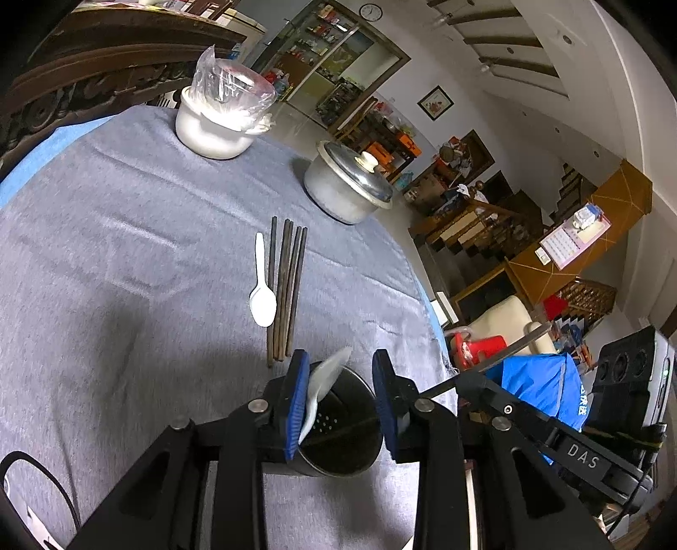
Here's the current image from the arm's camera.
distance from camera to the grey cloth near x=127, y=237 (cm): 20.1
extra depth of the spot at x=508, y=250 over the plastic-wrapped bowl near x=231, y=91 (cm): 293.4
distance from camera to the spot at x=330, y=114 (cm): 406.1
the spot at x=145, y=330 camera depth (cm): 17.9
camera-to-spot at x=368, y=311 distance (cm): 43.3
greater camera distance (the spot at x=171, y=316, the spot at x=458, y=392): spot at x=171, y=316
the spot at x=471, y=276 camera range (cm): 293.4
